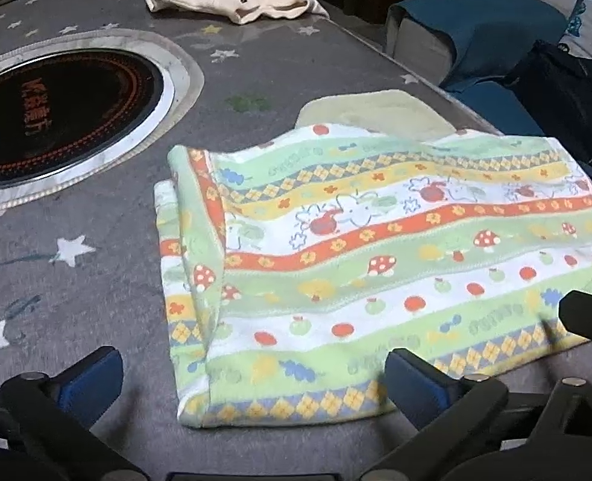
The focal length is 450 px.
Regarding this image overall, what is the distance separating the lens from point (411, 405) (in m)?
0.125

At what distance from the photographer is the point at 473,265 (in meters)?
0.214

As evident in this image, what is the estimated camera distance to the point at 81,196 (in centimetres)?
25.9

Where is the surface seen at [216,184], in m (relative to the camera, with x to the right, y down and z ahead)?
(-0.042, -0.029, 0.232)

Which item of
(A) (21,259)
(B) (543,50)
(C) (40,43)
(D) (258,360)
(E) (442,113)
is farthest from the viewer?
(B) (543,50)

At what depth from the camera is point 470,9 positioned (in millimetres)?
1033

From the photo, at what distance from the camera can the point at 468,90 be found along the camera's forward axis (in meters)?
1.071

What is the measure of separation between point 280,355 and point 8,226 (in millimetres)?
191

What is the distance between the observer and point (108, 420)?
16.7 cm

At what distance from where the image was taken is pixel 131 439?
16.3 cm

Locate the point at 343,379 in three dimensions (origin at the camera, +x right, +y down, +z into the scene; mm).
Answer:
(19, 55, 172)

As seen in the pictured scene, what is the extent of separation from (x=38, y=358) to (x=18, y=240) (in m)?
0.085

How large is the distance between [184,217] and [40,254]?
0.091 metres

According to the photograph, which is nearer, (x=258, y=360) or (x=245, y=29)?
(x=258, y=360)

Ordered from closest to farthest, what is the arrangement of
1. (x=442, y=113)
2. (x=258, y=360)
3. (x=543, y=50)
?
(x=258, y=360), (x=442, y=113), (x=543, y=50)

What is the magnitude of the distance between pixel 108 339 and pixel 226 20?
412mm

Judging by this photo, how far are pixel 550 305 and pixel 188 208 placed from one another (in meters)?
0.190

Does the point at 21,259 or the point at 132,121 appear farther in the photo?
the point at 132,121

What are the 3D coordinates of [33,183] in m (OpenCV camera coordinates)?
(-0.181, -0.040, 0.271)

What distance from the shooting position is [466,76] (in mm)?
1079

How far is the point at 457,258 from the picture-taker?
0.216 metres

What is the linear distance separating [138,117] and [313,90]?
0.480ft

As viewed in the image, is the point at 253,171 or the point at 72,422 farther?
the point at 253,171
